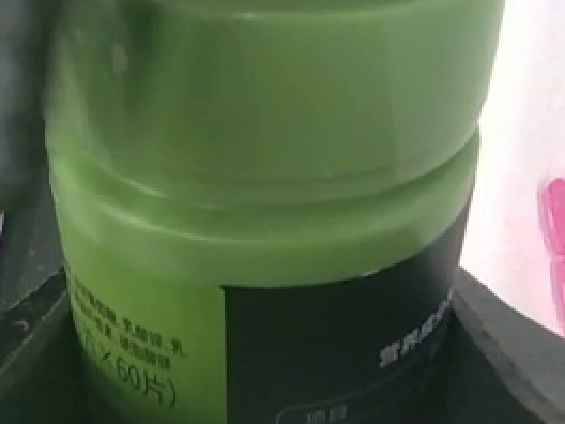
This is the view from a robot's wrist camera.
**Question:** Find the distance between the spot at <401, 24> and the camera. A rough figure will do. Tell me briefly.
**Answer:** Approximately 0.07 m.

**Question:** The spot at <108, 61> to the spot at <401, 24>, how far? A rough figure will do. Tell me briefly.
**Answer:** About 0.03 m apart.

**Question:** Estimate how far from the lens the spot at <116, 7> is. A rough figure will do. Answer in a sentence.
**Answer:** That's 0.07 m.

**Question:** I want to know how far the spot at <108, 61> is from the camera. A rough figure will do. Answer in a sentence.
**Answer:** The spot at <108, 61> sits about 0.08 m away.

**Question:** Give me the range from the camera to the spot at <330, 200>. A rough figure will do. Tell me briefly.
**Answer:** Estimated at 0.08 m.

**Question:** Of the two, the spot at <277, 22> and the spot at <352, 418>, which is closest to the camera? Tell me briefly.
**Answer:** the spot at <277, 22>

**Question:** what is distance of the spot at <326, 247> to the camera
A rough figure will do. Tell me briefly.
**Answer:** Somewhere near 0.08 m.

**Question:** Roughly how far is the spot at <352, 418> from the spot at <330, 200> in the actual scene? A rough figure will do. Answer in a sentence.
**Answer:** I get 0.03 m.

